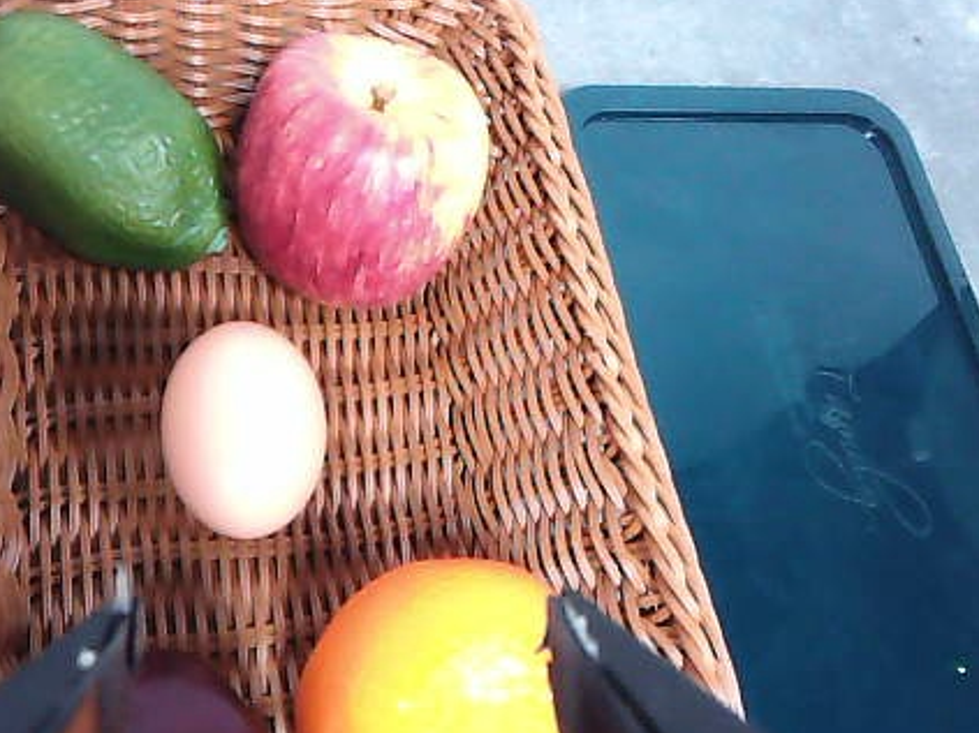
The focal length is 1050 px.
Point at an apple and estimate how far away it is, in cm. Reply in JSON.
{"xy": [362, 153], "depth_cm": 26.9}
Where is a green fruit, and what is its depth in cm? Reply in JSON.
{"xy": [70, 126], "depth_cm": 27.0}
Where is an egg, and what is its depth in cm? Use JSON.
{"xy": [244, 403], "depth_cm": 26.7}
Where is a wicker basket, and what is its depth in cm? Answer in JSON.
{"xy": [491, 426], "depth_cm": 31.3}
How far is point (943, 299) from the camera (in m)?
0.412
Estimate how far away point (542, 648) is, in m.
0.239
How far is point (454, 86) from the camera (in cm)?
29.1
